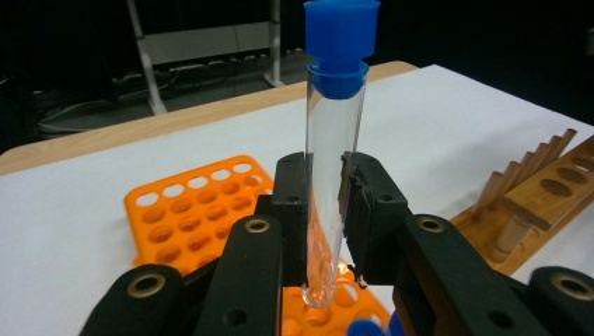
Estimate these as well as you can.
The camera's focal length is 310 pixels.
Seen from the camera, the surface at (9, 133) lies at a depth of 47 in.
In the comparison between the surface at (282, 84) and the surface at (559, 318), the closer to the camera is the surface at (559, 318).
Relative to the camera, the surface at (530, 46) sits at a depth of 36 in.
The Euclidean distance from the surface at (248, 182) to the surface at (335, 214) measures 9 in.
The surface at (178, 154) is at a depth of 15 in.
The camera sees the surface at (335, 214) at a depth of 3 in.
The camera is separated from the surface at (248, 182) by 12 in.
